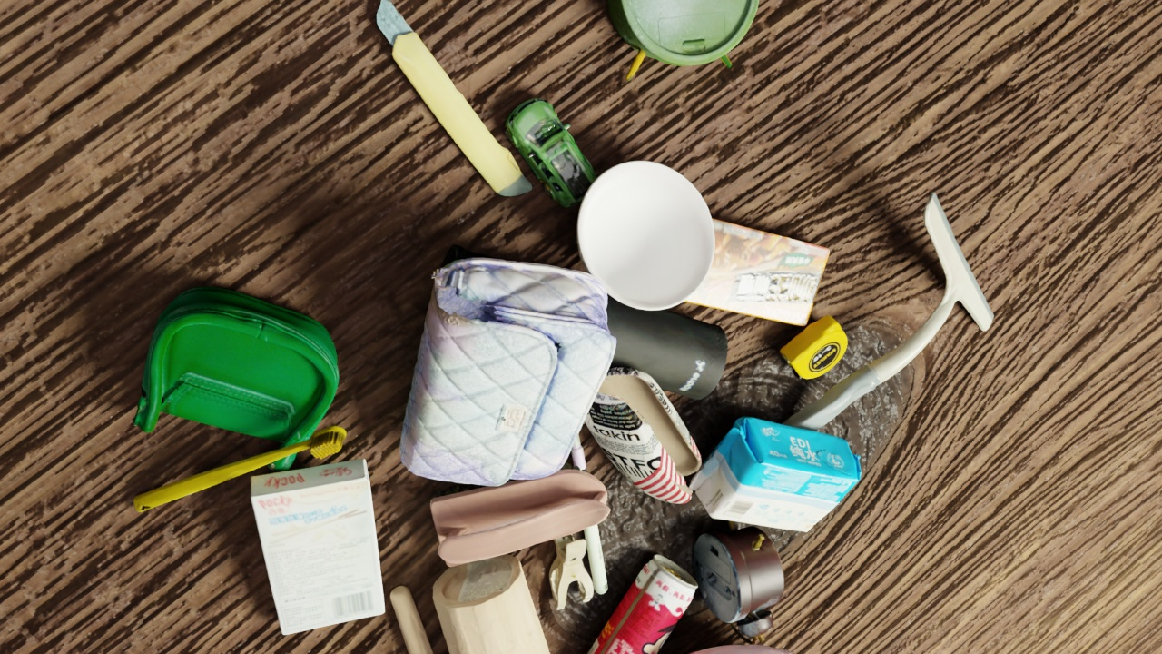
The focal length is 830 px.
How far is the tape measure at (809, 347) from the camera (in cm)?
77.2
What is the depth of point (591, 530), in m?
0.74
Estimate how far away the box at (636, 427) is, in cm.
71.7
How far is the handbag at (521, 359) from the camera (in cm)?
62.4
